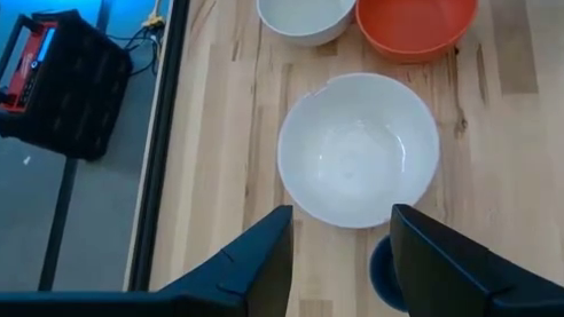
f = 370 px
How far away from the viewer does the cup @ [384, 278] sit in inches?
Somewhere near 14.6 in.
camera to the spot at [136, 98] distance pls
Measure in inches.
About 66.9 in from the camera.
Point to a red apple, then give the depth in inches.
The camera can't see the red apple from here.
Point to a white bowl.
[359, 149]
